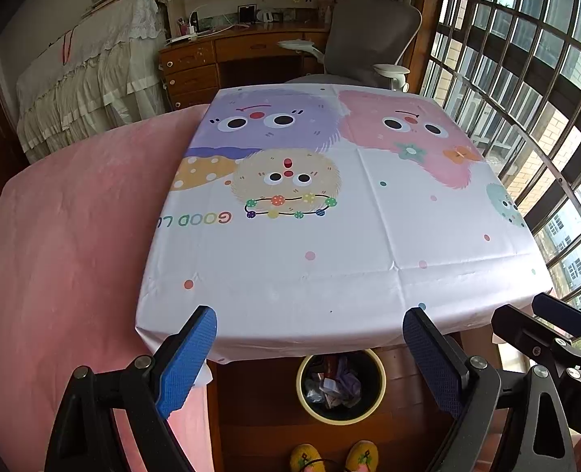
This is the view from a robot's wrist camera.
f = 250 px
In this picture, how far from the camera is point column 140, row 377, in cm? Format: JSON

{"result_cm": 6.5}

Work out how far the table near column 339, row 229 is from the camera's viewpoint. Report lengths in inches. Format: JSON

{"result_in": 15.1}

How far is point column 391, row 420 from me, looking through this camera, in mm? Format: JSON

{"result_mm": 736}

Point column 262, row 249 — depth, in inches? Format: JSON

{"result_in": 14.5}

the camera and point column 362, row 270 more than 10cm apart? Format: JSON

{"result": true}

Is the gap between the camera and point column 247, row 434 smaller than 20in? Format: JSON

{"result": false}

